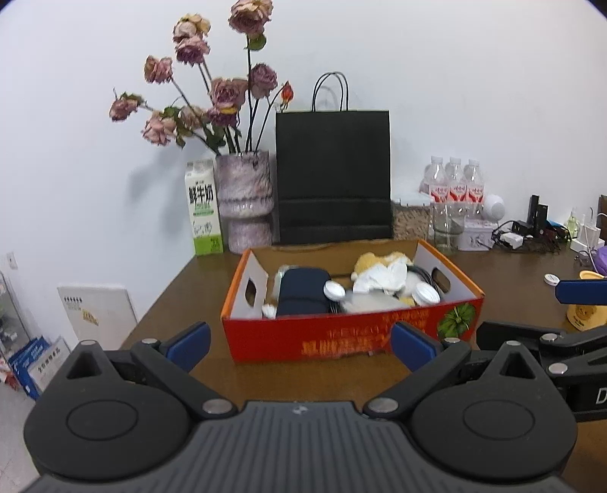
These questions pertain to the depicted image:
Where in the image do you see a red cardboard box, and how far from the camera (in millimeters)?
[341,337], 313 millimeters

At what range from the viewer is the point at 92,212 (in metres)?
0.753

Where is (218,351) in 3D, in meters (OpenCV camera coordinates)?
(-0.111, 0.131, 0.352)

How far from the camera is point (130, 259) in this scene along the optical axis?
81.3cm

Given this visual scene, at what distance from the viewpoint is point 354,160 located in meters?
0.588

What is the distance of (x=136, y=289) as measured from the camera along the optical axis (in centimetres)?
85.4

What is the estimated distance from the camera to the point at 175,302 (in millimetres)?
473

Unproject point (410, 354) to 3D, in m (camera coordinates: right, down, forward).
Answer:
(0.049, 0.045, 0.114)

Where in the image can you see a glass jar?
[448,227]

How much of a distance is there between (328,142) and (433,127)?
318 mm

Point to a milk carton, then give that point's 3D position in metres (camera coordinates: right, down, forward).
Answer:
(202, 209), at (-0.237, -0.108, 0.649)

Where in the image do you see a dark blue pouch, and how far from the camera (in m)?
(303, 294), 0.384 m

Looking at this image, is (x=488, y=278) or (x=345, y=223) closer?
(x=488, y=278)

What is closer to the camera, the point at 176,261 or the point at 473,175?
the point at 473,175

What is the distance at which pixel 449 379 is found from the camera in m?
0.073

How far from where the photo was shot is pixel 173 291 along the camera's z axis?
516 millimetres

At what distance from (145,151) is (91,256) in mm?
446

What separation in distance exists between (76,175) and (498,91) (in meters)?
1.366

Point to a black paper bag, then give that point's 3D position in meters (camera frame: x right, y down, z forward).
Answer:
(334, 178), at (0.073, -0.167, 0.606)

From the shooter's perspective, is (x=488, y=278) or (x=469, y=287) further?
(x=488, y=278)

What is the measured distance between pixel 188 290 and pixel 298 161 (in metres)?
0.355

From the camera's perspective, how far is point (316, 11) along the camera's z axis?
53.9 centimetres
